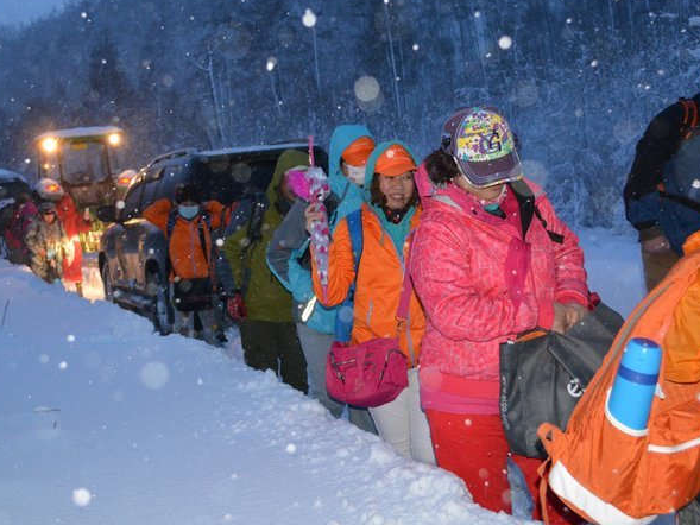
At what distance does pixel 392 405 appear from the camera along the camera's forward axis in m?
3.85

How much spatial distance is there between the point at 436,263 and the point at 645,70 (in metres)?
22.0

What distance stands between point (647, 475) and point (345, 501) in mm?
1463

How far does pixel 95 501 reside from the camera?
3.09m

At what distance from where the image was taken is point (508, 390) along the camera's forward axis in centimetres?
289

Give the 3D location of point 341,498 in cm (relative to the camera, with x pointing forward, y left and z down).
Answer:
(303, 4, 101)

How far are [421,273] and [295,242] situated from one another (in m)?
1.58

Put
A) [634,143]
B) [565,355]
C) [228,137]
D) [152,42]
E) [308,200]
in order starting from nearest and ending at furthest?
[565,355]
[308,200]
[634,143]
[228,137]
[152,42]

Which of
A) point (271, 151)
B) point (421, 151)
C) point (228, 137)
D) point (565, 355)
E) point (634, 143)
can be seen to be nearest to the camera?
point (565, 355)

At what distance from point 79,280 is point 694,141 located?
512 inches

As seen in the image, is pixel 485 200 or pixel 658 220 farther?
pixel 658 220

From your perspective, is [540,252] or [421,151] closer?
[540,252]

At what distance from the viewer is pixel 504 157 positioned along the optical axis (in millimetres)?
3017

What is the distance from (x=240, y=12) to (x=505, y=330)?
5244 centimetres

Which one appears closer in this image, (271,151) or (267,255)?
(267,255)

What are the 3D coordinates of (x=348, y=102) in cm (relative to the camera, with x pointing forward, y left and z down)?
(4865, 9, -1134)

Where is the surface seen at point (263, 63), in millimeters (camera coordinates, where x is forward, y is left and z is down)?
(49779, 6321, -14489)

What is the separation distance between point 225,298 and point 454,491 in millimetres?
3601

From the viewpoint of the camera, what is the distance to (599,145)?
69.9 feet

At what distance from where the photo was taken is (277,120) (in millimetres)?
47652

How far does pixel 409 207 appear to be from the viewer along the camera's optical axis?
376 cm

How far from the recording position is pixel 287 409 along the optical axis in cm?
420

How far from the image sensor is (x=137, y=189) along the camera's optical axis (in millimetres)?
10081
